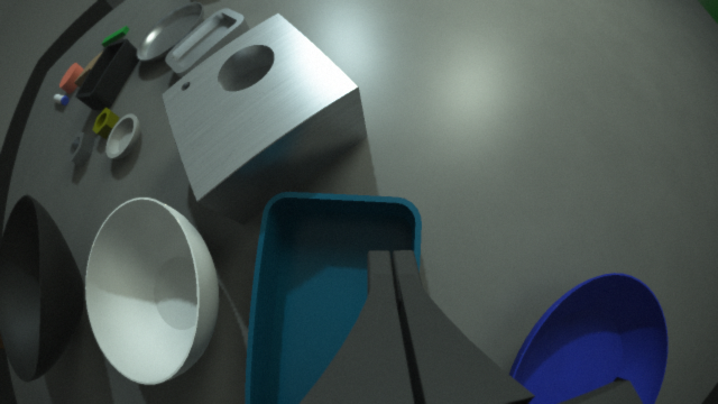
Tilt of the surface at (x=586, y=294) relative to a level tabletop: 47 deg
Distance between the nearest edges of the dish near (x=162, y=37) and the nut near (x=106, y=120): 7.2 cm
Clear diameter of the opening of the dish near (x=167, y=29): 10.5 cm
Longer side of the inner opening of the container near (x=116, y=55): 8.3 cm
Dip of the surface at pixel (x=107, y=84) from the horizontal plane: 89 deg
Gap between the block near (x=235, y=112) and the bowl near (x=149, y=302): 1.7 cm
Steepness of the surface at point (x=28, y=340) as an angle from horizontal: 56 deg
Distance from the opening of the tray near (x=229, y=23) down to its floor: 1.2 cm
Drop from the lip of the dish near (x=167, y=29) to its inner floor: 1.3 cm
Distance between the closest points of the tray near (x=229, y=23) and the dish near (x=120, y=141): 6.2 cm
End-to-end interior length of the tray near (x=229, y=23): 7.5 cm
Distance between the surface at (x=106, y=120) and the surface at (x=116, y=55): 9.8 cm
